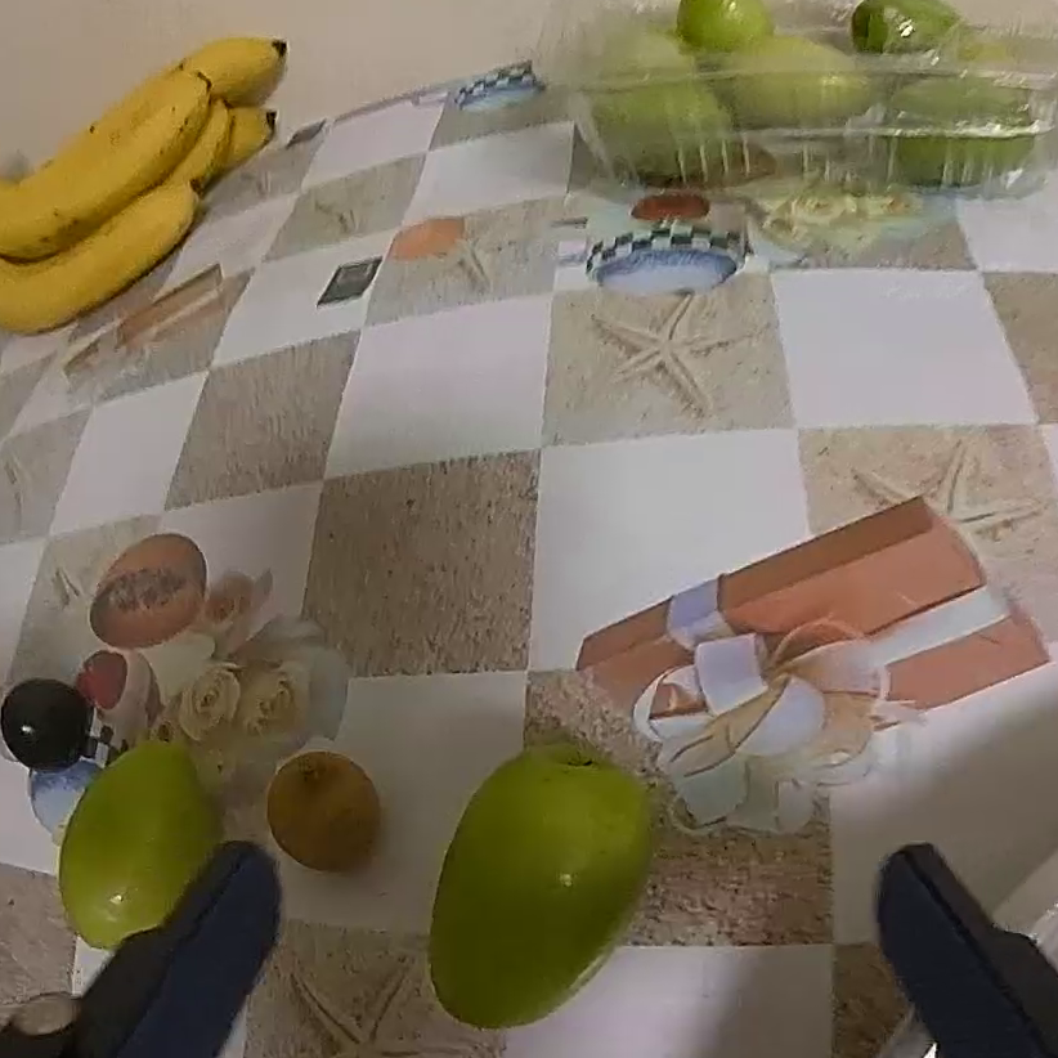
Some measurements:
(1) Figure out whether the large green fruit near (550, 850) or the boxed green fruit near (872, 66) is nearer the camera.
Solution: large green fruit
(2) Could you tell me how far apart the boxed green fruit near (872, 66) and the large green fruit near (550, 850) really are (centimetres)?
Solution: 22.3
(3) How wide do my fingers need to spread to hold the large green fruit near (550, 850) (centimetres)?
Solution: 3.4
